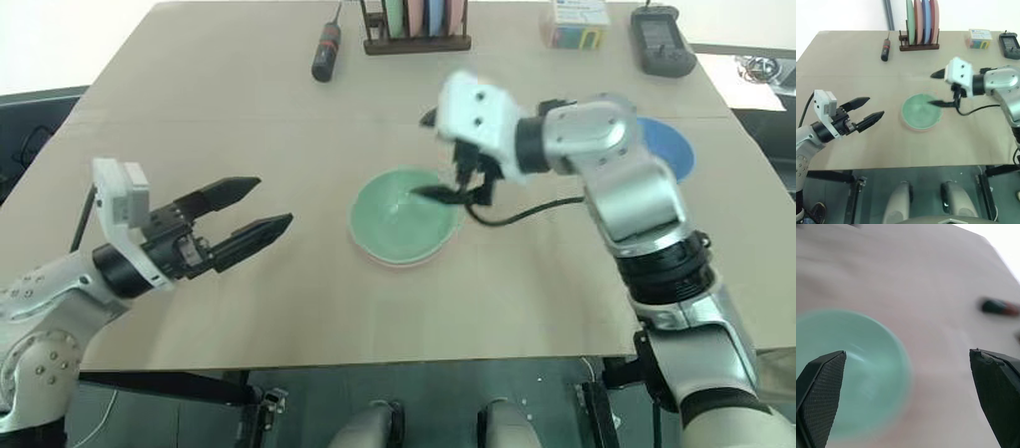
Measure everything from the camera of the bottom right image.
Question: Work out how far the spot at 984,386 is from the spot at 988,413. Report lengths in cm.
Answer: I'd say 1.1 cm.

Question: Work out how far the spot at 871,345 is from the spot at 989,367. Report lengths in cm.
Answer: I'd say 16.7 cm.

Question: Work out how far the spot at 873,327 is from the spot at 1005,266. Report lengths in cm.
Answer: I'd say 69.1 cm.

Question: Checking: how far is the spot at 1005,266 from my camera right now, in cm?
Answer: Close to 72.7 cm.

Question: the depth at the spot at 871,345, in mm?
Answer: I'd estimate 229 mm.

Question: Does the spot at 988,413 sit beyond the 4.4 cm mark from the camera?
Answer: Yes

